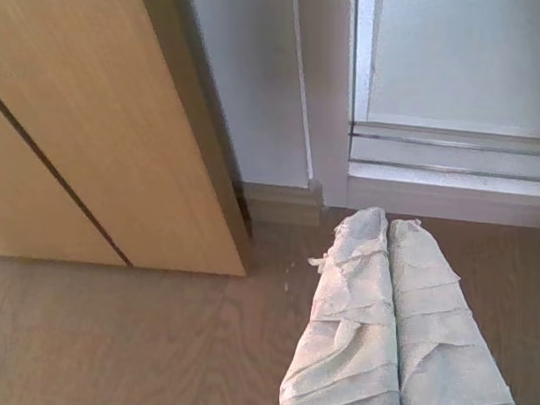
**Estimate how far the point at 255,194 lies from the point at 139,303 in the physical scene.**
Best guess: 8.2 inches.

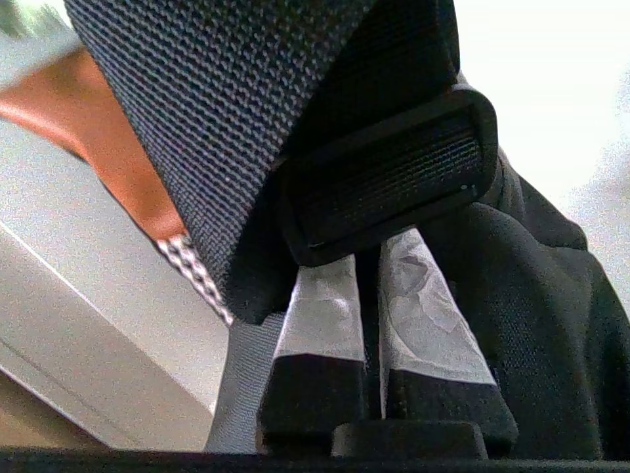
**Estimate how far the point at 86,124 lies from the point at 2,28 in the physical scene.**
Best guess: 4.4 inches.

